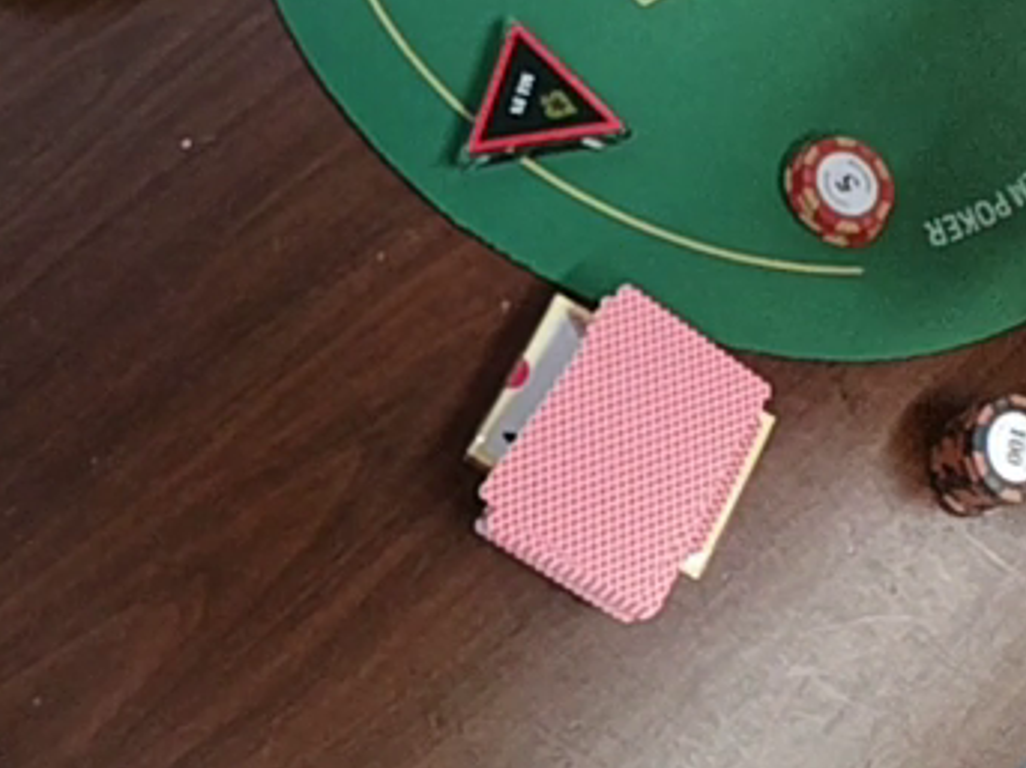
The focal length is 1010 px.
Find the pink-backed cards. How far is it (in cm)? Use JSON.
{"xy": [629, 449], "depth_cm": 32.2}
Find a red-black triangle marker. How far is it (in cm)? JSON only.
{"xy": [536, 97], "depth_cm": 37.9}
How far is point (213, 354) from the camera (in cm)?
36.6
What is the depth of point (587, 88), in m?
0.392
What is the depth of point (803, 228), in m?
0.377
